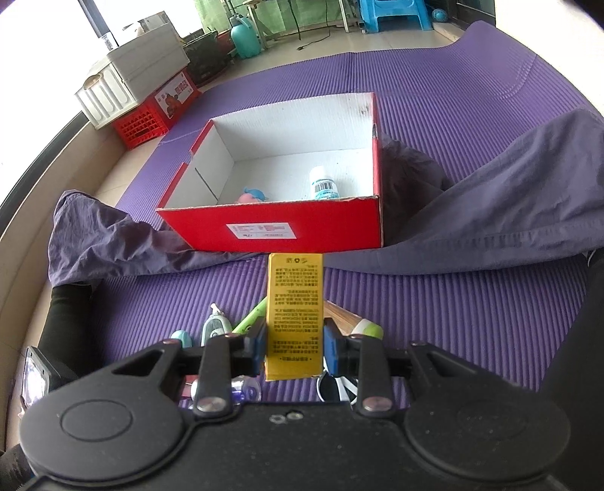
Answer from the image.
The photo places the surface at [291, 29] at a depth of 132 centimeters.
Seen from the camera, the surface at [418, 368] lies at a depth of 7 centimeters.
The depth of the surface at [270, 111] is 40 centimeters.
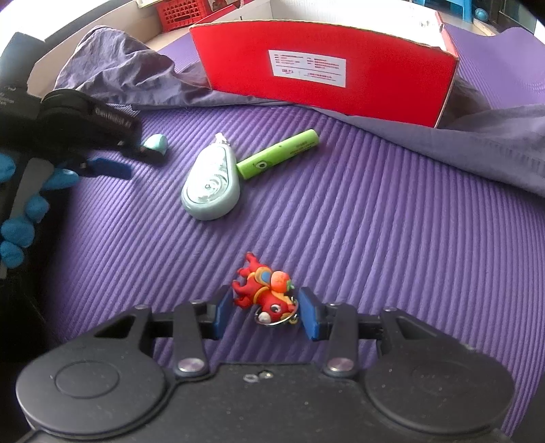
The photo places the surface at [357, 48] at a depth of 17 centimeters.
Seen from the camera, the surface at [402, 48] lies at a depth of 15 centimeters.
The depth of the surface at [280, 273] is 14 centimeters.
